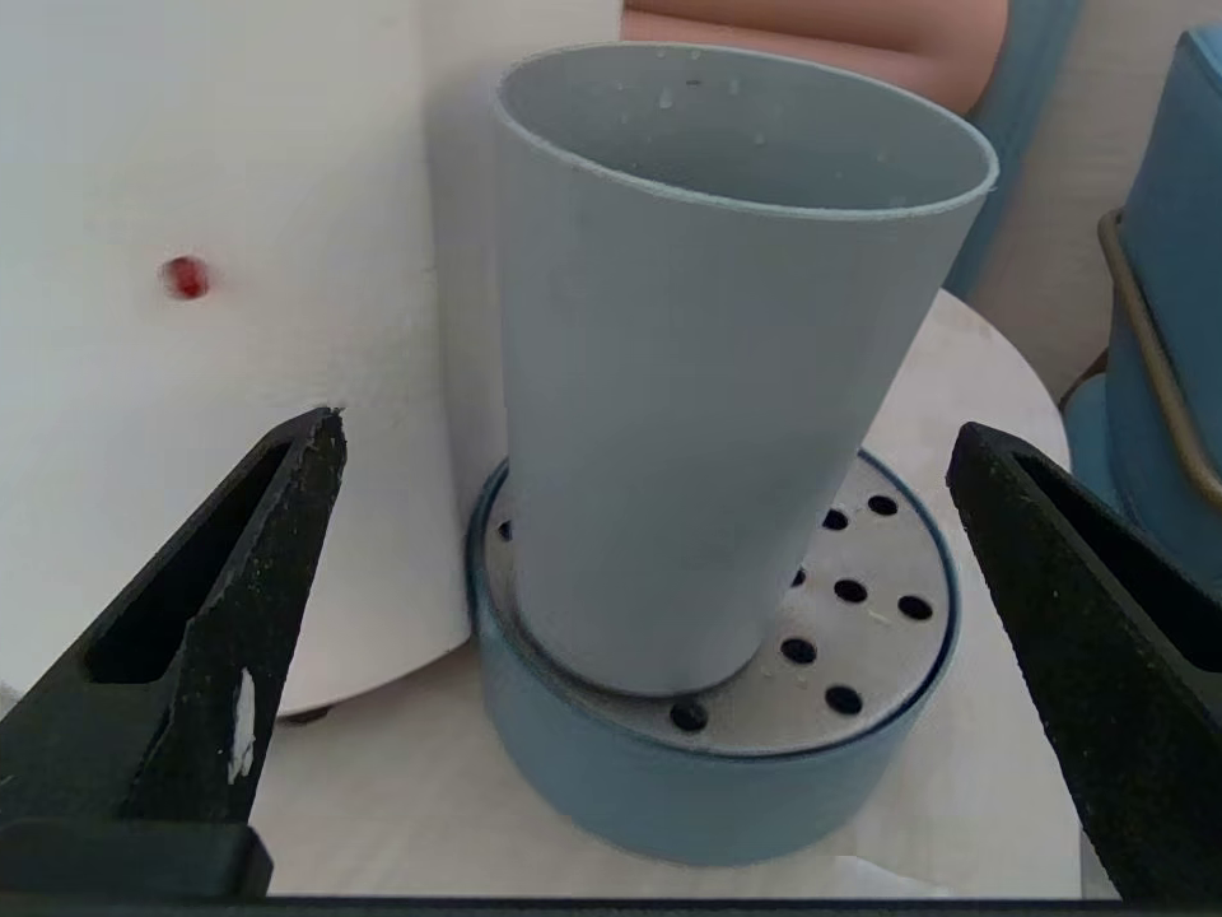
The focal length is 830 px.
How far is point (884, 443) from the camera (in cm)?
34.9
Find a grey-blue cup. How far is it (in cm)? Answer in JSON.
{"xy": [716, 339], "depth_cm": 11.6}
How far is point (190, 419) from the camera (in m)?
0.163
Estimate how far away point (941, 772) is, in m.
0.232
